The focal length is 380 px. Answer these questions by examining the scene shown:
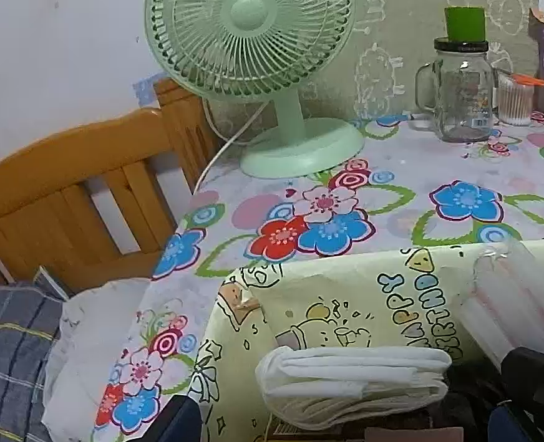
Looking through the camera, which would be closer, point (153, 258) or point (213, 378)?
point (213, 378)

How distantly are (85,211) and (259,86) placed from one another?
50.8cm

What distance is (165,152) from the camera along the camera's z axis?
667 millimetres

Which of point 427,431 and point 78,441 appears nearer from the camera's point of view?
point 427,431

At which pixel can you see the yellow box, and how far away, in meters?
(238, 332), 0.163 meters

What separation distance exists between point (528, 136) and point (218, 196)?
437 millimetres

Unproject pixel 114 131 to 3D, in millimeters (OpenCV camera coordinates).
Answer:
(-278, -164, 625)

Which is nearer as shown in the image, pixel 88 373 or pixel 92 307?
pixel 88 373

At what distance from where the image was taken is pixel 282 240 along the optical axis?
0.367 m

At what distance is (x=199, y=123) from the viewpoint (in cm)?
60.7

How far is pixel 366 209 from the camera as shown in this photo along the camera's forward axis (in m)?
0.379

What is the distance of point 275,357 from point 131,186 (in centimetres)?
61.9

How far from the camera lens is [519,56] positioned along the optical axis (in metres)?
0.503

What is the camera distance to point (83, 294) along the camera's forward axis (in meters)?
0.585

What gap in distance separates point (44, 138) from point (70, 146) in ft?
0.261

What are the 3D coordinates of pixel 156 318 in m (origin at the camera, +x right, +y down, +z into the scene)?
(-0.103, 0.081, 0.320)

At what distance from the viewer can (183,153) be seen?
63.3 cm

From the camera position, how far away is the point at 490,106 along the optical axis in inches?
17.18
